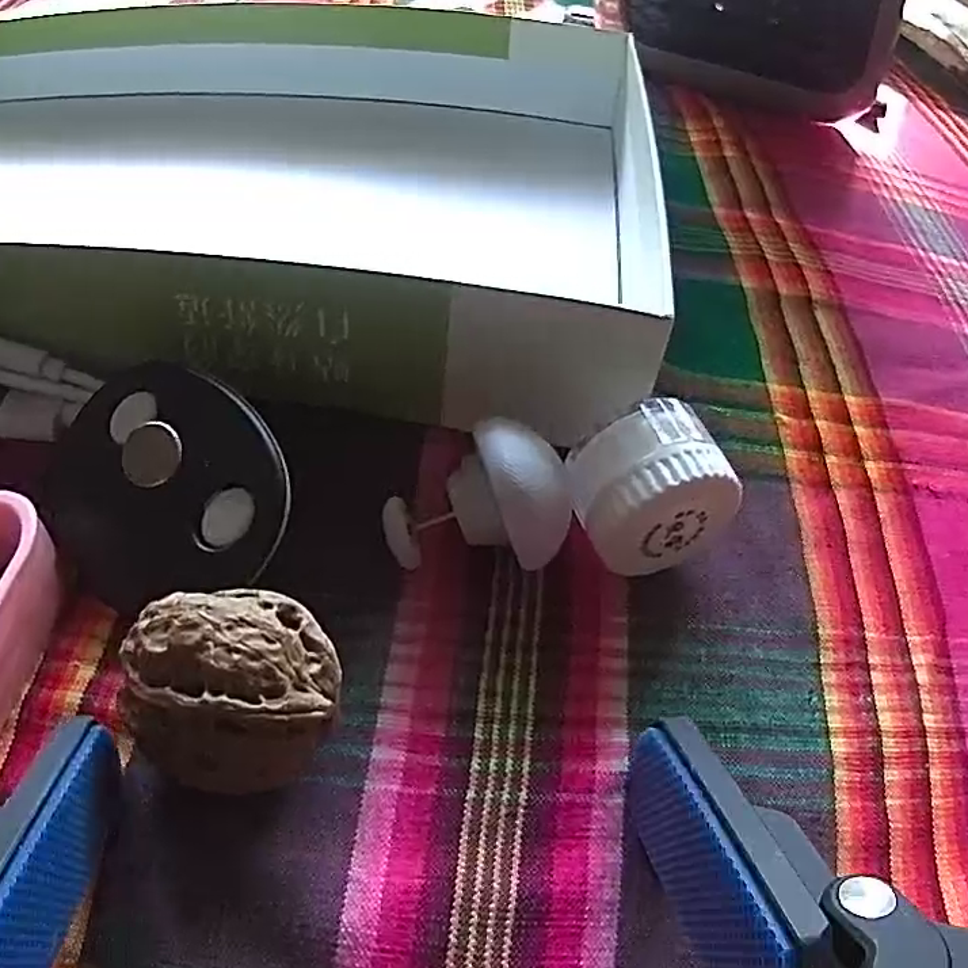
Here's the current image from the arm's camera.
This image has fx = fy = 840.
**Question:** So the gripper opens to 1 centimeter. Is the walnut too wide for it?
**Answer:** yep

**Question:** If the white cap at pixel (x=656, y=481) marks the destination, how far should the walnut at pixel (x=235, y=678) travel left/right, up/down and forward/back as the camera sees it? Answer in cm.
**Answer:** right 6.1 centimeters; up 2.6 centimeters; forward 1.9 centimeters

